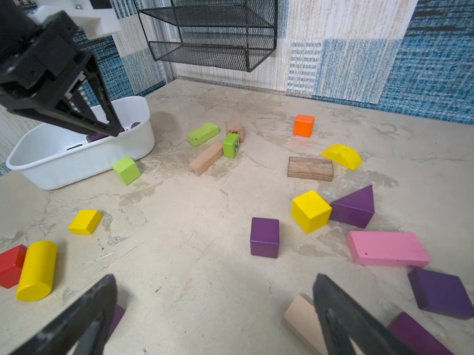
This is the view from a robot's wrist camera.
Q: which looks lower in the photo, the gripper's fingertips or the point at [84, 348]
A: the point at [84, 348]
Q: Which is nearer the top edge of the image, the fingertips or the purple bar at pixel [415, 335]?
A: the fingertips
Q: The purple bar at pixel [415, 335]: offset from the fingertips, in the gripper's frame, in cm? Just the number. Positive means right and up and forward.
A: 15.3, -8.3, 2.5
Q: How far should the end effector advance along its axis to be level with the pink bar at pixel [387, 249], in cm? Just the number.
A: 8.6
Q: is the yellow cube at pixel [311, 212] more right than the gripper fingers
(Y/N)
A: Y
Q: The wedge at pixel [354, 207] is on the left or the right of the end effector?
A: right
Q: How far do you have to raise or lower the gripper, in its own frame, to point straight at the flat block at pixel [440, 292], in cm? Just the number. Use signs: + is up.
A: -7.0
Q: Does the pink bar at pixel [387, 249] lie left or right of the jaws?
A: right
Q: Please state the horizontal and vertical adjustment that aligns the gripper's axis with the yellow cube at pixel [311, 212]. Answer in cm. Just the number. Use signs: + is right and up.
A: 10.5, -4.5
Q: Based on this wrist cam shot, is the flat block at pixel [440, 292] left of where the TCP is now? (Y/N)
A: N
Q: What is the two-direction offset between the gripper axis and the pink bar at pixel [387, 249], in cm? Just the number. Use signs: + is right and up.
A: 16.9, -6.2
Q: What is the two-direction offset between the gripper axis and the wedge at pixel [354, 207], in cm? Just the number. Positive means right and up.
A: 15.1, -3.9
